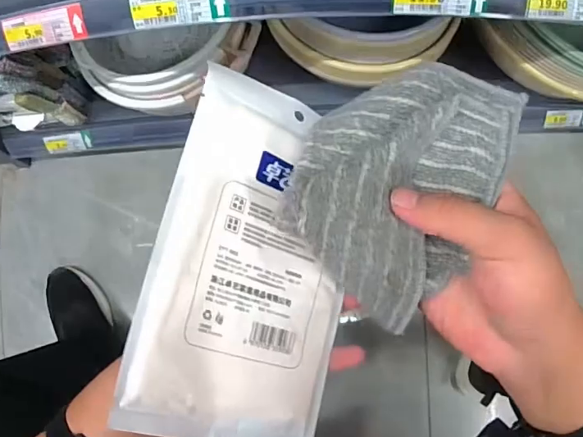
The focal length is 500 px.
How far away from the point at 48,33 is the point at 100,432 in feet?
1.25

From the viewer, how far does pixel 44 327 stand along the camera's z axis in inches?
33.93

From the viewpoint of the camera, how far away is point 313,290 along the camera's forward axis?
30.5 cm

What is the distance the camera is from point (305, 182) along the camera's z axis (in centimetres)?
24.9

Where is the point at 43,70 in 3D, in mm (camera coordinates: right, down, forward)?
(-359, -210, 641)

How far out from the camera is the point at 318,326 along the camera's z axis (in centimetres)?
30.9

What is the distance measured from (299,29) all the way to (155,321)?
47.8 cm

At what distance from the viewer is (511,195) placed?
0.870ft

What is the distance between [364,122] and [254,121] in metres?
0.07

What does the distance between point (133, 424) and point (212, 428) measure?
0.155ft

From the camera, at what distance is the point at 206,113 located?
0.28 m

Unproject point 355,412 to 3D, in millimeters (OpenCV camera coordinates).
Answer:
(112, 349, 856)

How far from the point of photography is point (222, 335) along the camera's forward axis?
0.884 feet

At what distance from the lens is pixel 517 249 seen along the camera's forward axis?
0.22m

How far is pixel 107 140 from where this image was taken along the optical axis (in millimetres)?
800

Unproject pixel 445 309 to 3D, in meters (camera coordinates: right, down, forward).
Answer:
(0.086, 0.051, 0.271)
